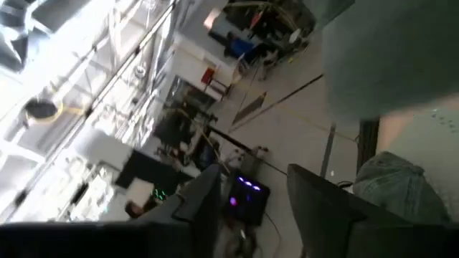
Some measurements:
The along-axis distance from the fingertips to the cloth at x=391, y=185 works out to 0.194 m.
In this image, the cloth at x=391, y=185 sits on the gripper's right.
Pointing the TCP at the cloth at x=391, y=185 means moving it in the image down.
